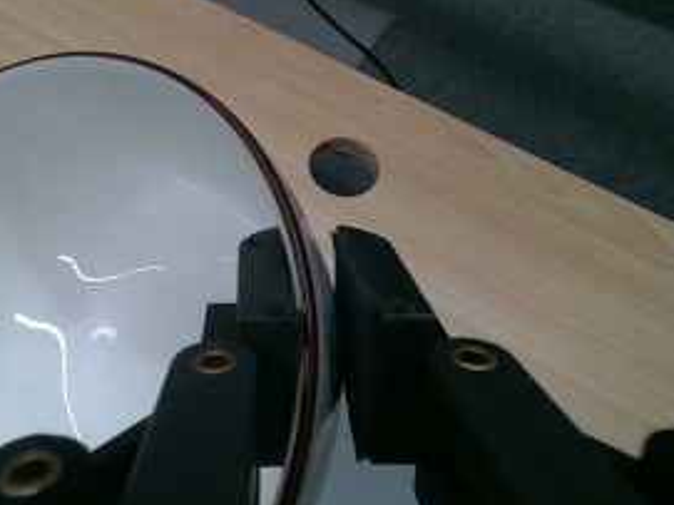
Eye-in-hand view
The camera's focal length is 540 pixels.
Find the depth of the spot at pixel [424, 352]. Its depth is about 7.7 cm.
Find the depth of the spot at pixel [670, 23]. Its depth is about 145.2 cm.
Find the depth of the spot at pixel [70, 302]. Its depth is about 17.0 cm.
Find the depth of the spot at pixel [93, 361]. Its depth is about 17.3 cm.
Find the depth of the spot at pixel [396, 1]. Its depth is about 134.5 cm.
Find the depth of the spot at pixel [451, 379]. Its depth is about 6.8 cm.
